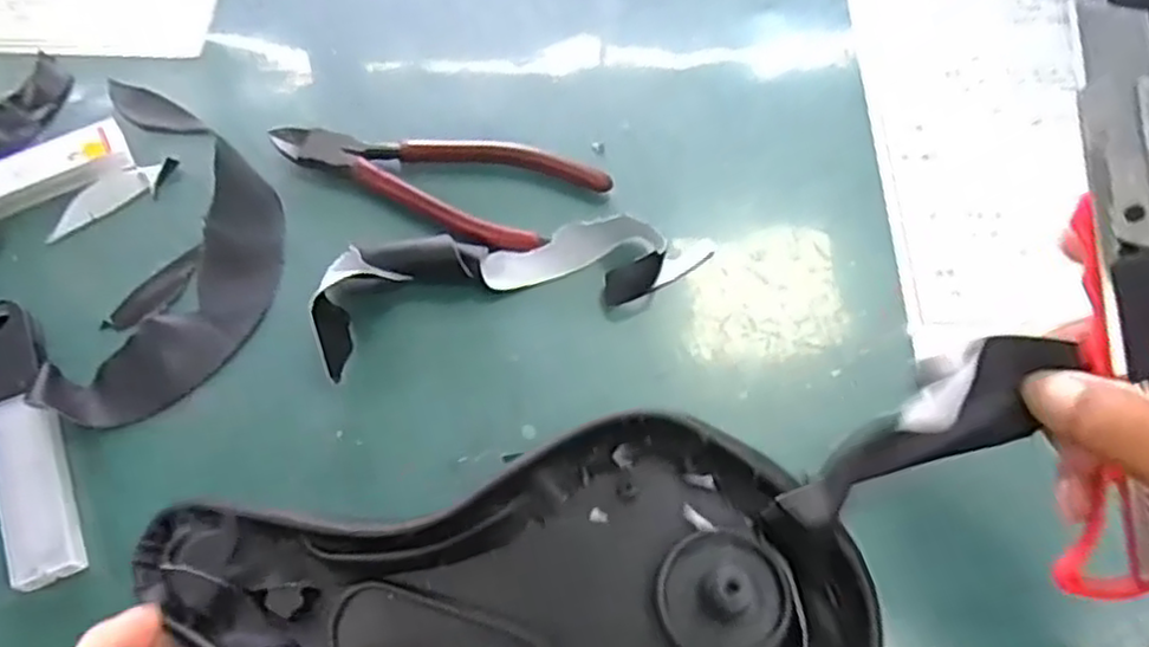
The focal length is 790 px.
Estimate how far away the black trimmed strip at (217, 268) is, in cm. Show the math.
Edges: (181, 105), (100, 430)
Actual size across the view ≈ 15.2 cm
Size in the image = sqrt((181 - 100)^2 + (430 - 105)^2) = 335 px
Depth = focal length * actual size / size in the image = 790 * 15.2 / 335 = 35.8 cm
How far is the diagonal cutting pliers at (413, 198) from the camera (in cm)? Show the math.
Edges: (273, 144), (613, 181)
Actual size across the view ≈ 16.2 cm
Size in the image = sqrt((613 - 273)^2 + (181 - 144)^2) = 342 px
Depth = focal length * actual size / size in the image = 790 * 16.2 / 342 = 37.4 cm
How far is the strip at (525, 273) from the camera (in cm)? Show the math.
Edges: (318, 344), (713, 243)
Actual size across the view ≈ 17.8 cm
Size in the image = sqrt((713 - 318)^2 + (344 - 243)^2) = 408 px
Depth = focal length * actual size / size in the image = 790 * 17.8 / 408 = 34.5 cm
